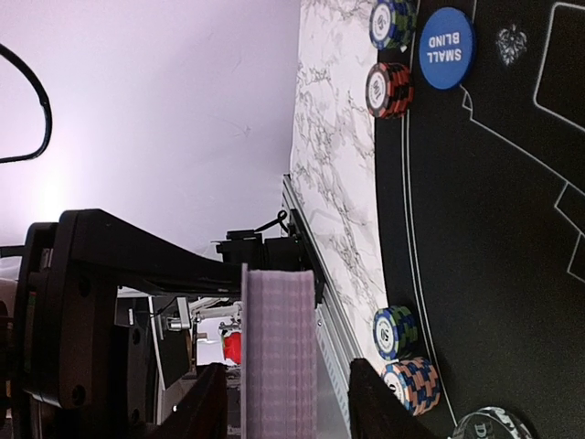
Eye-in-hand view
Prompt: In its own camera frame, must the tool tip rise or drop to point straight at the blue button?
Response: up

Prompt: How much does the wrist need to advance for the fingertips to be even with the blue button?
Response: 10.4 cm

Prompt: From the jaws, how far left or right is the blue button?
Response: right 8.9 cm

